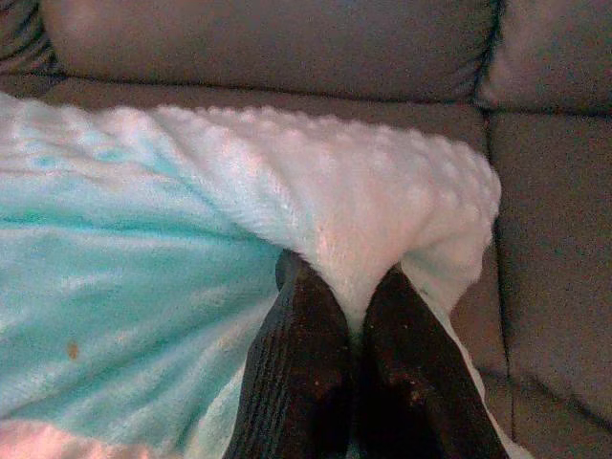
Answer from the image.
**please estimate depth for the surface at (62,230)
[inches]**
4.1 in.

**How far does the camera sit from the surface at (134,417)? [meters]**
0.095 m.

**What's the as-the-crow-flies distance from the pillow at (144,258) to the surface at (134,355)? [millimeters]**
25 mm.

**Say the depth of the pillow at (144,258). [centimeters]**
10.4 cm.

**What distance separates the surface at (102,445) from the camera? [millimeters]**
92 mm.

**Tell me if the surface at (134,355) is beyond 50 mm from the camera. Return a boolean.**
True

